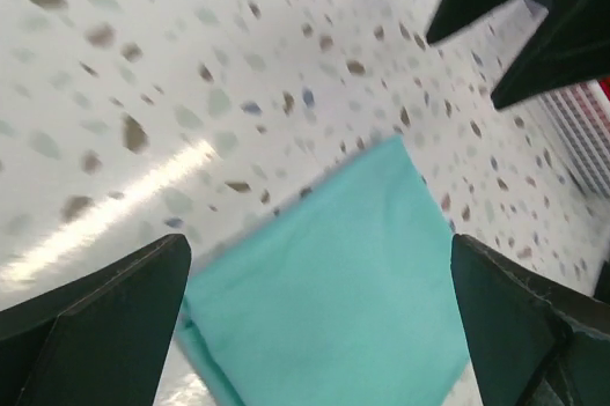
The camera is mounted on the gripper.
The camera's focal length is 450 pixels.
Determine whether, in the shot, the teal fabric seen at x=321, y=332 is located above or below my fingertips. Below
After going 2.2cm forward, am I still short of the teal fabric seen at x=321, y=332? Yes
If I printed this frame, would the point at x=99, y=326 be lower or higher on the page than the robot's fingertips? Lower
